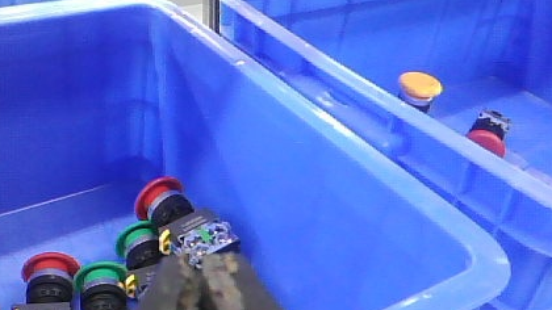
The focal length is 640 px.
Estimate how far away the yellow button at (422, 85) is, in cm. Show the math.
Physical size ~ 3.8 cm
Edges: (399, 82), (442, 89)
Size in pixels = sqrt((442 - 399)**2 + (89 - 82)**2) = 44 px
Distance = focal length * physical size / size in pixels = 640 * 3.8 / 44 = 55.3 cm
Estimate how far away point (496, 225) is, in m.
0.329
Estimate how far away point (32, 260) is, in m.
0.423
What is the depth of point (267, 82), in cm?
38.6
